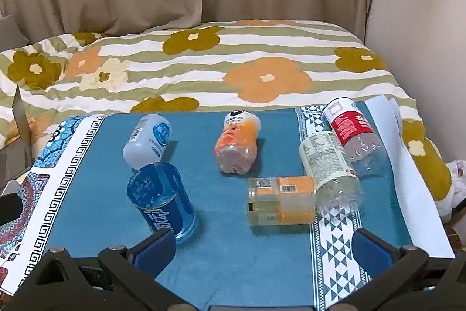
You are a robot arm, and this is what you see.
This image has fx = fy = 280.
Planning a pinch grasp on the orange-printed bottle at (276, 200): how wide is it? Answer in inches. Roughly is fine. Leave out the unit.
3
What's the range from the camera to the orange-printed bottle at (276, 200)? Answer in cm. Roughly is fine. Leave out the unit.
30
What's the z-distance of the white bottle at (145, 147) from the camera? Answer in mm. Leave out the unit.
362
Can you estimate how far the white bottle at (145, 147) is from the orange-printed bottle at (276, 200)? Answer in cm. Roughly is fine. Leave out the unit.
20
